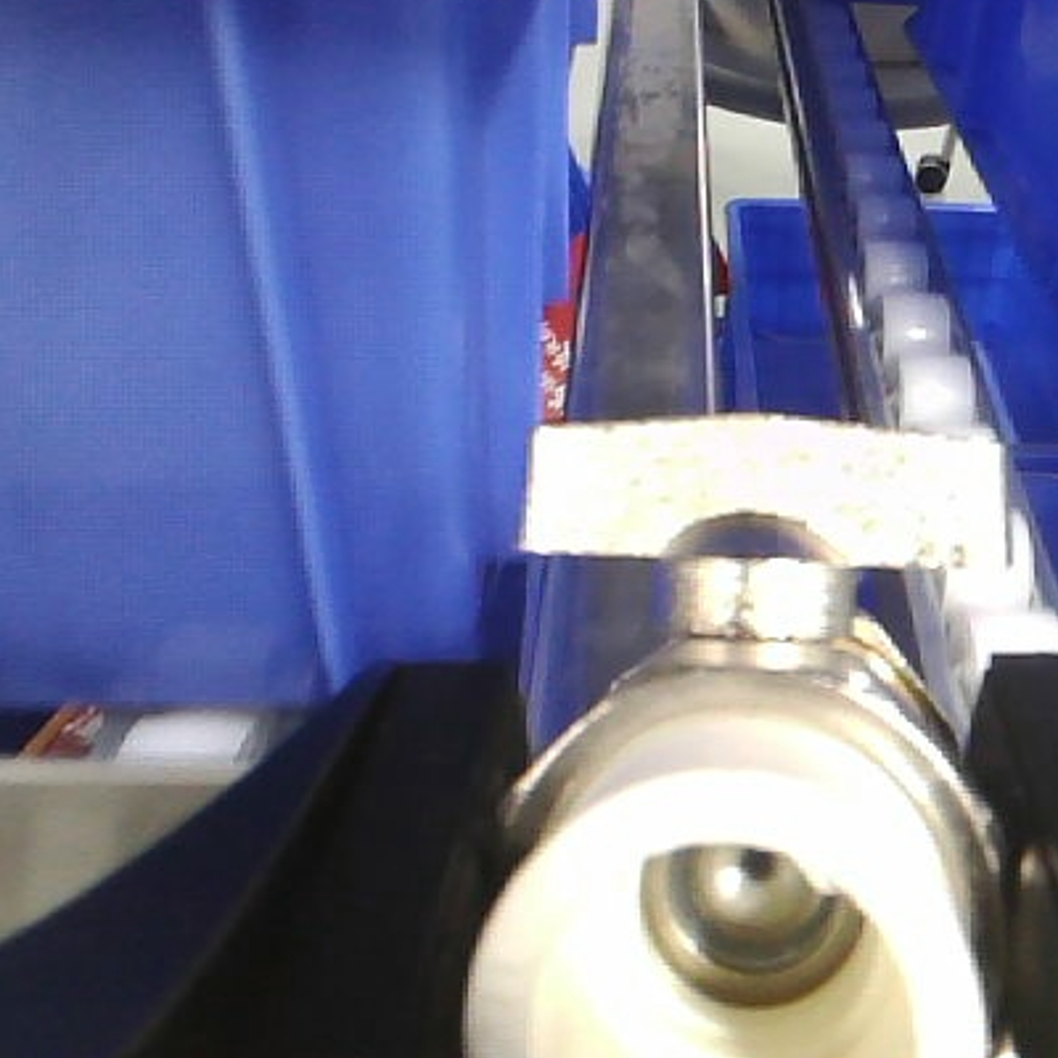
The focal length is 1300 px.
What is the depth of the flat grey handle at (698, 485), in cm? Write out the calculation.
Actual span ≈ 4.2 cm
Opposite edges: (530, 478), (1005, 500)
Span in the image = √((1005 - 530)² + (500 - 478)²) = 476 px
Distance from the camera = focal length × actual span / span in the image = 1300 × 4.2 / 476 = 11.5 cm
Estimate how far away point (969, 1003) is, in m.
0.085
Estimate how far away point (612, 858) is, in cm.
8.4
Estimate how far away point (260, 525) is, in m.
0.227
